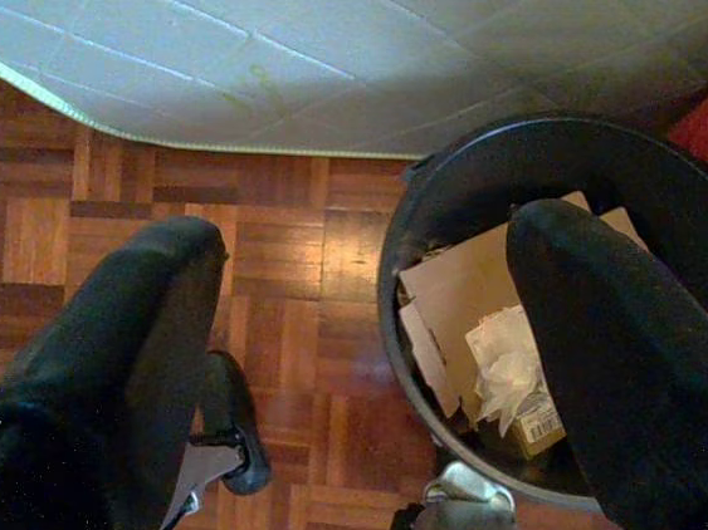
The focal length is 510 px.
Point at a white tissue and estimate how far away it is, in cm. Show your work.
Position in the image: (501, 342)
Edge pixels: (490, 315), (515, 416)
Span in the image = √((515 - 490)² + (416 - 315)²) = 104 px
Actual span ≈ 9.8 cm
Depth = focal length × actual span / span in the image = 510 × 9.8 / 104 = 48.1 cm
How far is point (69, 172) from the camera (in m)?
0.708
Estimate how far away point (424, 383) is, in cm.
44.8
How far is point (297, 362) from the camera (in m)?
0.673
